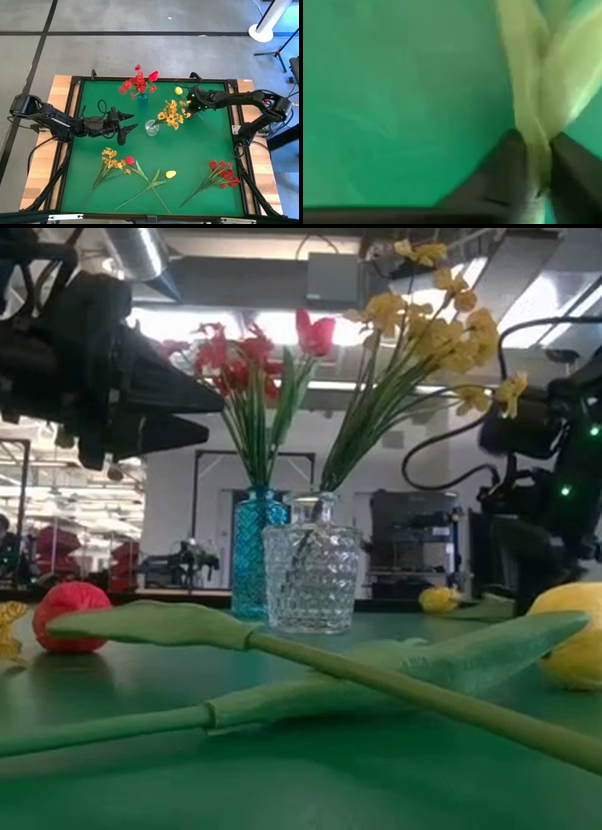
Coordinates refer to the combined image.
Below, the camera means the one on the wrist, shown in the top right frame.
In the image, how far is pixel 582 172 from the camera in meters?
0.069

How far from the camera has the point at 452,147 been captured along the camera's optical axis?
0.116 meters

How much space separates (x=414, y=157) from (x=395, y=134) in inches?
0.43

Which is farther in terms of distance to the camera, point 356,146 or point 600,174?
point 356,146

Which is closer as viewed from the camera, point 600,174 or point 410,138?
point 600,174

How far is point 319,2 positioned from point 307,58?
0.022 metres

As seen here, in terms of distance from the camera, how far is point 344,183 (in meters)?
0.121

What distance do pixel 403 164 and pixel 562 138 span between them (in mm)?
59

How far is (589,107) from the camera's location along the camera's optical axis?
4.28 inches

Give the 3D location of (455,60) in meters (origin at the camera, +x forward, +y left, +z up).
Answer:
(0.116, -0.001, 0.020)

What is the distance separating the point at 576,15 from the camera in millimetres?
107

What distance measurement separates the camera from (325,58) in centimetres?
12.2

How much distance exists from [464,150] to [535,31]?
51 mm

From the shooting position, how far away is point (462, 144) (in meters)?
0.116

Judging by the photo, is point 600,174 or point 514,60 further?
point 514,60

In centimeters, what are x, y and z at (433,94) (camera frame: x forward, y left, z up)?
(11.7, 0.7, 0.7)

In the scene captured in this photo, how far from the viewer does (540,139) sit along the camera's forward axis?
102 millimetres

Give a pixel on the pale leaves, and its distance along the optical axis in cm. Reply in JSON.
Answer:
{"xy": [576, 49], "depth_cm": 10.6}

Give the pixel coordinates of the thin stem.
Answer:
(534, 175)
